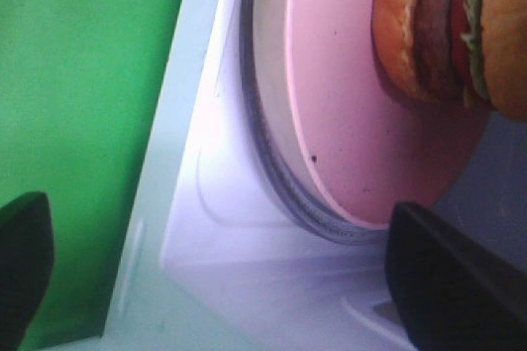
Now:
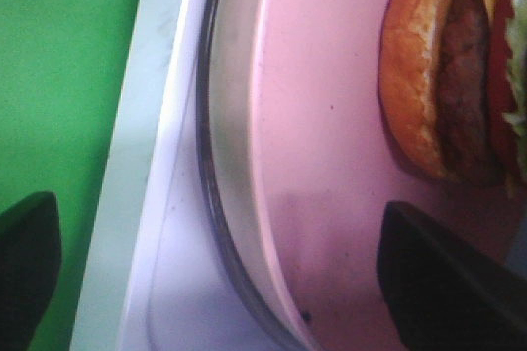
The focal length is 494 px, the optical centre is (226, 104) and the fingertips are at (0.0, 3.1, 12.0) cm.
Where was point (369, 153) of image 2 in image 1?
[362, 73]
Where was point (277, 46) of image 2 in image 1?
out of view
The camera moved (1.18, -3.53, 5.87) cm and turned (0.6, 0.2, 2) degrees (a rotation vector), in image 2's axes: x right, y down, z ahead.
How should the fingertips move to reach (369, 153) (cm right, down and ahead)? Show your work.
In image 1: (362, 73)
Lens distortion: small
With the camera's turn undone = (362, 73) rotated by (-0.6, -0.2, -2) degrees = (359, 74)
Disparity in y = 74 - 153 = -79 px
Pixels from centre = 74 - 104 = -30 px
Depth = (focal length * move down - pixels from centre * move ahead) / disparity = (494 * (-3.53) - (-30) * 5.87) / (-79) = (-1743.82 - (-176.1)) / (-79) = -1567.72 / (-79) = 19.8 cm
Right of the camera = (x - centre x) * depth / focal length = (369 - 226) * 19.8 / 494 = 5.7 cm
Down from the camera = (y - centre y) * depth / focal length = (153 - 104) * 19.8 / 494 = 2.0 cm
Offset = (right, down, depth) - fingertips = (5.7, 2.0, 19.8) - (0.0, 3.1, 12.0) = (5.7, -1.1, 7.8) cm
Would closing now pinch that exact spot? no
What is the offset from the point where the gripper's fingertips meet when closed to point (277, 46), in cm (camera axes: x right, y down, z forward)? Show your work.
In image 1: out of view, so can't triangulate
Estimated depth: about 15.9 cm
Right of the camera = (x - centre x) * depth / focal length = (277 - 226) * 15.9 / 494 = 1.6 cm
Down from the camera = (y - centre y) * depth / focal length = (46 - 104) * 15.9 / 494 = -1.9 cm
Offset = (right, down, depth) - fingertips = (1.6, -1.9, 15.9) - (0.0, 3.1, 12.0) = (1.6, -5.0, 3.9) cm
Would closing now pinch that exact spot? no
